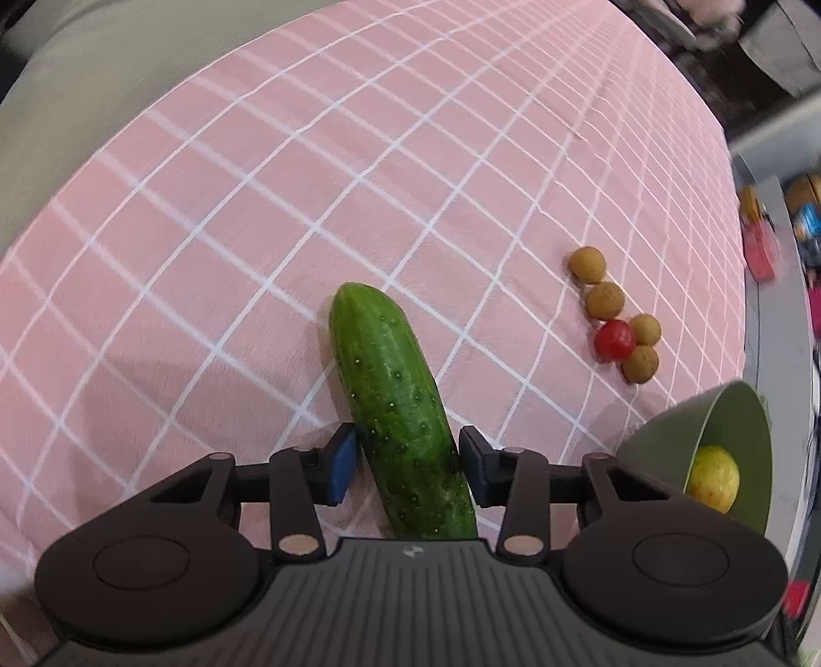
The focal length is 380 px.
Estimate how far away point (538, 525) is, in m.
0.066
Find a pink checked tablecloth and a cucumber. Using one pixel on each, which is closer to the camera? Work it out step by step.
Pink checked tablecloth: pixel (308, 206), depth: about 18.0 cm
Cucumber: pixel (395, 411), depth: about 13.6 cm
Depths: 13.6 < 18.0
Closer: cucumber
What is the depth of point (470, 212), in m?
0.216
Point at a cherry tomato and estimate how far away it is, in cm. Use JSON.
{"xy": [614, 340], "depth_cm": 21.9}
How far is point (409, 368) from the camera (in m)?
0.142
